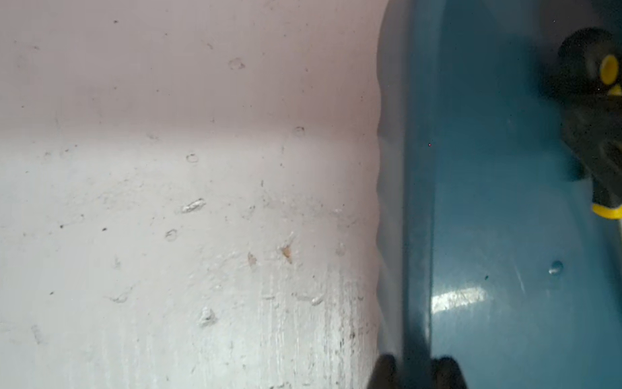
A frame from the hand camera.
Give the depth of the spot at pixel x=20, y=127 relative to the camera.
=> 15.9 cm.
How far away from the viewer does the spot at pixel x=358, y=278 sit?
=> 17.1 cm.
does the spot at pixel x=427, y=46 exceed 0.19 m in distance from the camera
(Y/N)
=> N.
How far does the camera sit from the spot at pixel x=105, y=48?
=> 15.2 cm.
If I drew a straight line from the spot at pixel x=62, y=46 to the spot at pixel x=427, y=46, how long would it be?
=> 12.1 cm.
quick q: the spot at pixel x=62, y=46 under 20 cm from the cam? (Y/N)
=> Y.
